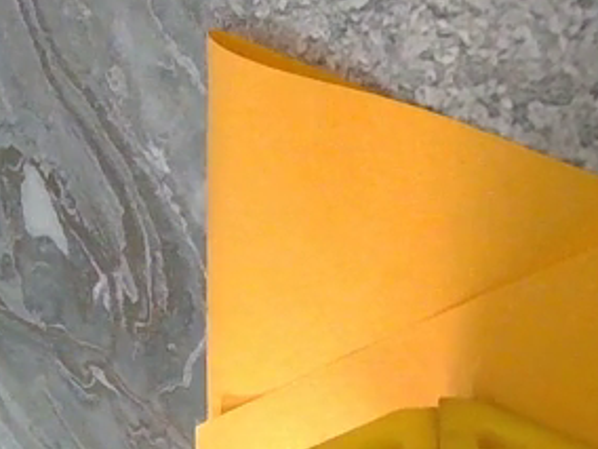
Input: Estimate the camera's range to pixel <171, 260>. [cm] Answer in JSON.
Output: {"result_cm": 14.2}
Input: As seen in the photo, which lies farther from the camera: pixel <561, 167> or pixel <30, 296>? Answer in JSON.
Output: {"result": "pixel <30, 296>"}
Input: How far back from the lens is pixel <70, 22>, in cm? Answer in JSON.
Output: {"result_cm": 14.8}
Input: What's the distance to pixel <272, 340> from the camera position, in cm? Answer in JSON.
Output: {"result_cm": 12.0}
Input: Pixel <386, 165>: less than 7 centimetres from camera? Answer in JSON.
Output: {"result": false}
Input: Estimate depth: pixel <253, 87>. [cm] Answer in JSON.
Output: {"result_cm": 10.7}
